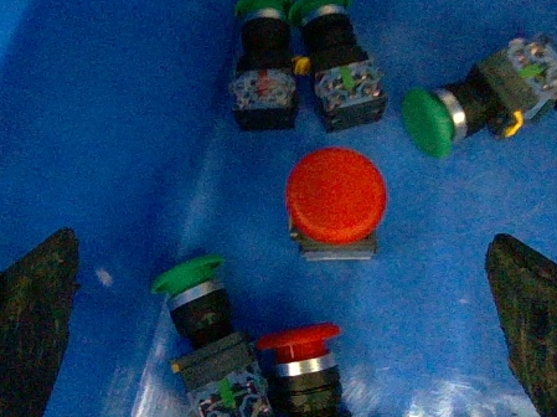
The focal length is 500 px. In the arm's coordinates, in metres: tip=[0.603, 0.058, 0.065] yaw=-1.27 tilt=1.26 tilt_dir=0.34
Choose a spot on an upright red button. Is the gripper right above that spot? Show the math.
Upright red button: pixel (334, 196)
Where the gripper would land: (283, 413)
Gap right in the picture ≈ 0.025 m
Gap up in the picture ≈ 0.063 m
Picture right, in the arm's axes = (cos(yaw), sin(yaw)) = (cos(-1.27), sin(-1.27)) = (0.296, -0.955)
Picture up, in the arm's axes = (-sin(yaw), cos(yaw)) = (0.955, 0.296)
Move = gap right · picture right + gap up · picture up = 0.025 · (0.296, -0.955) + 0.063 · (0.955, 0.296) = (0.068, -0.005) m
New position = tip + move = (0.603, 0.058) + (0.068, -0.005) = (0.671, 0.053) m
Length of the move = √(0.068² + (-0.005)²) = 0.068 m
Lined up (within 0.02 m)? 0.068 ≥ 0.02, so no
